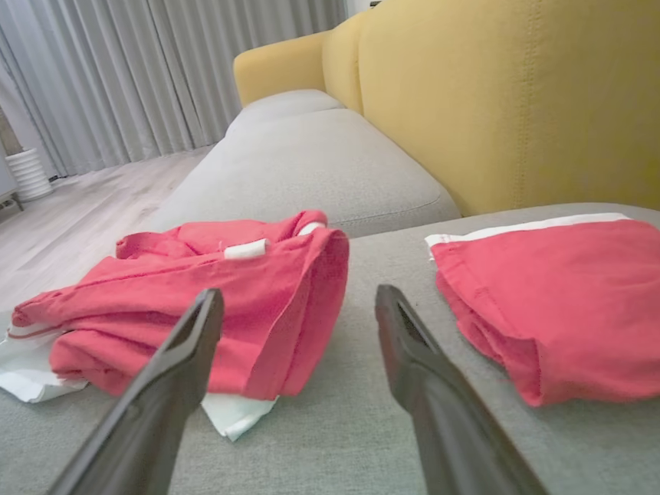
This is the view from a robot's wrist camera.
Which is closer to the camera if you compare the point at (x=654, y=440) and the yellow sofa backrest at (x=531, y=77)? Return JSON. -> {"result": "point at (x=654, y=440)"}
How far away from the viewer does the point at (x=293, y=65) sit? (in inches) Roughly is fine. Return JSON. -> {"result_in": 100}
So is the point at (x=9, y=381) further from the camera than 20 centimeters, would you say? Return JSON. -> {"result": true}
